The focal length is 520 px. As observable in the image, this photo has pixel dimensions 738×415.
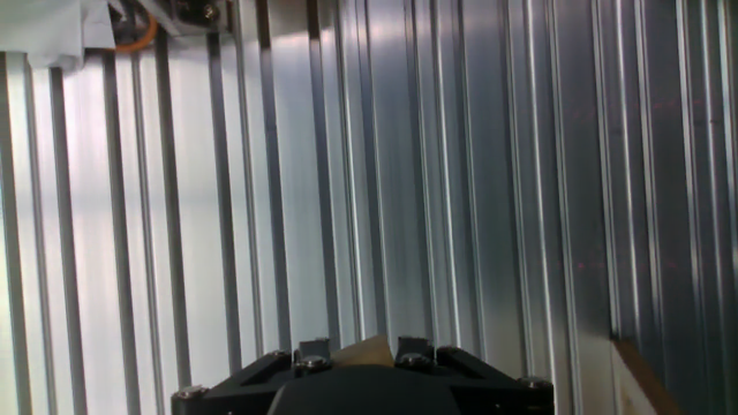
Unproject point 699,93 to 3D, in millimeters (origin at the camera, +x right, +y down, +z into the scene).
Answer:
(285, -95, 456)

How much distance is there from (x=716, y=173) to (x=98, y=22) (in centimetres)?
51.5

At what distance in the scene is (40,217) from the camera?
1.305ft

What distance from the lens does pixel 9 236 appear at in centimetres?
39.5

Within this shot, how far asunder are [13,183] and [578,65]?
18.20 inches

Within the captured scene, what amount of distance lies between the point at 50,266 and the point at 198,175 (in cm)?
12.9

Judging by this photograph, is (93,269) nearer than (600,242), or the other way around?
(93,269)

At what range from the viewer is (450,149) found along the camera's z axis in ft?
1.418

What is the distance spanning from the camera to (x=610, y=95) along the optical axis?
0.448 meters

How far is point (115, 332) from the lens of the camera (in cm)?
40.1

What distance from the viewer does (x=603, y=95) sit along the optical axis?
1.468ft

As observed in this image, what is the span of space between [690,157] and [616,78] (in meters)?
0.094

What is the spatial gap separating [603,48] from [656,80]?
54 millimetres

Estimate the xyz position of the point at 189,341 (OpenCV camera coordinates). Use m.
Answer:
(-0.142, 0.108, 0.406)

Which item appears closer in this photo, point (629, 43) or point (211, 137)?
point (211, 137)

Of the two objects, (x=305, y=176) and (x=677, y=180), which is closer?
(x=305, y=176)

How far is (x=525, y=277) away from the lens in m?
0.435

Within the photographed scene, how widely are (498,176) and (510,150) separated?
2.5cm

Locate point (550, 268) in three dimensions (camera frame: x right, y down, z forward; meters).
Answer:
(0.149, 0.055, 0.438)

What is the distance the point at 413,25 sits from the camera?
43.2cm

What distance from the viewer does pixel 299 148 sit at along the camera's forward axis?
41.9 cm
